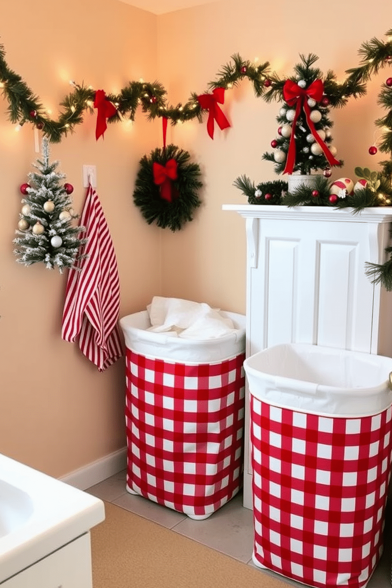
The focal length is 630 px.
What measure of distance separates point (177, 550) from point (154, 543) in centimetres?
11

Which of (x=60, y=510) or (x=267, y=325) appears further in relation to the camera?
(x=267, y=325)

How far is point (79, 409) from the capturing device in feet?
9.75

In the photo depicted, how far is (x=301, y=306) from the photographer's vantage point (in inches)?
101

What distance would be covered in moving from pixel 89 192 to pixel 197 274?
2.34ft

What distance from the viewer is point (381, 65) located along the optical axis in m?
2.49

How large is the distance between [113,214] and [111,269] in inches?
11.9

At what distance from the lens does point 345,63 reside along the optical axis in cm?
260

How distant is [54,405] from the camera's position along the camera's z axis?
2846mm

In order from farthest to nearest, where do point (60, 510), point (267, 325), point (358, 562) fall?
point (267, 325), point (358, 562), point (60, 510)

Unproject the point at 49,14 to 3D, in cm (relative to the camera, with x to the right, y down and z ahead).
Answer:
(-60, -116, 262)

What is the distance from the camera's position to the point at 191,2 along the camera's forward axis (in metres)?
2.96

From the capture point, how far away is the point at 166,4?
9.81ft

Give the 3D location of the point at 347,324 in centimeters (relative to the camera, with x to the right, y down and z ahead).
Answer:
(60, 12, 246)

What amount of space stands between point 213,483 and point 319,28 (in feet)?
6.56

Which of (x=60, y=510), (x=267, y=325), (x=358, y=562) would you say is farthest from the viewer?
(x=267, y=325)

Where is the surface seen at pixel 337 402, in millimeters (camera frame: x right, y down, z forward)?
(474, 363, 2101)

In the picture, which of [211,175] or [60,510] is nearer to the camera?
[60,510]

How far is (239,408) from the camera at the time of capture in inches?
110

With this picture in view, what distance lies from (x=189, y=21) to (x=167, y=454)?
2.05 metres

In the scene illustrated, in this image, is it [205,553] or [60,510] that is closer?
[60,510]

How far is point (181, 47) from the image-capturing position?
310cm

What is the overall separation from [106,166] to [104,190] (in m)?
0.12
